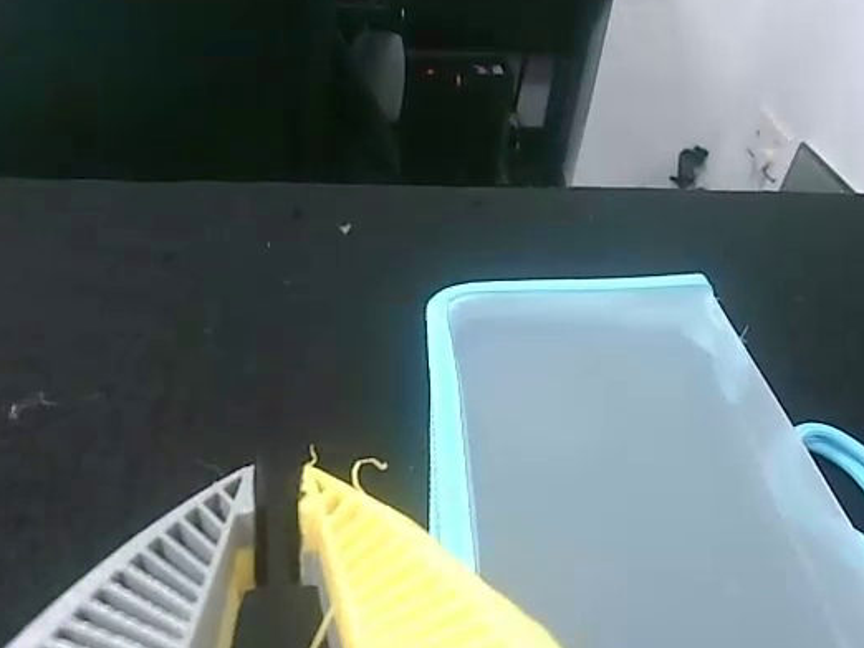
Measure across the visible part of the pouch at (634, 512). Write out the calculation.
Actual size: about 14.2 cm
Opposite edges: (429, 515), (841, 509)
Size in pixels = sqrt((841 - 429)^2 + (515 - 509)^2) = 412 px
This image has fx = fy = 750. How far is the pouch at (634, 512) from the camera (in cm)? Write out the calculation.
Depth = focal length * actual size / size in pixels = 750 * 14.2 / 412 = 25.8 cm
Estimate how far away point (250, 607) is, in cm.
23.7
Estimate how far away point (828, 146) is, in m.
1.369
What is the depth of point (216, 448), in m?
0.289
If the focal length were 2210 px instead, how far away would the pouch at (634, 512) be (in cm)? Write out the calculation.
Depth = focal length * actual size / size in pixels = 2210 * 14.2 / 412 = 76.2 cm
